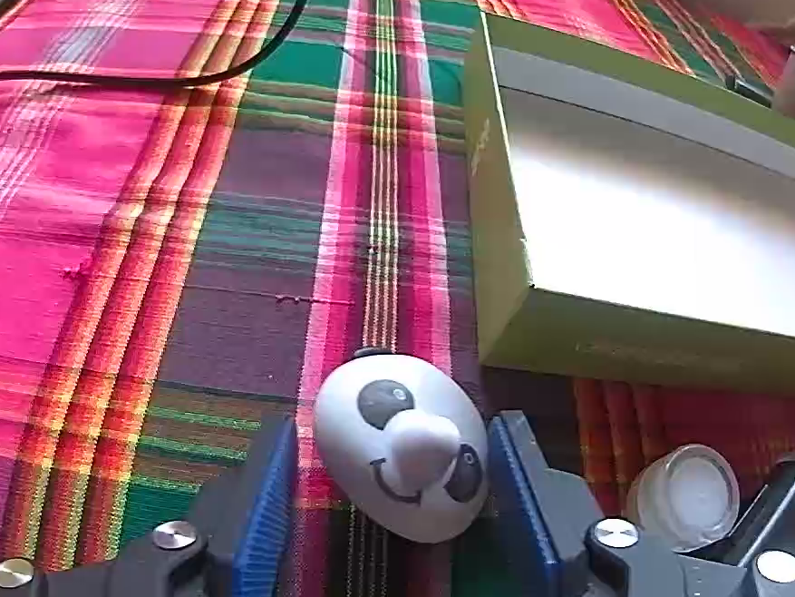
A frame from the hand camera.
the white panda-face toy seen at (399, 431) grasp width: 4.4 centimetres
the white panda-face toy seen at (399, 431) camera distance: 10.7 centimetres
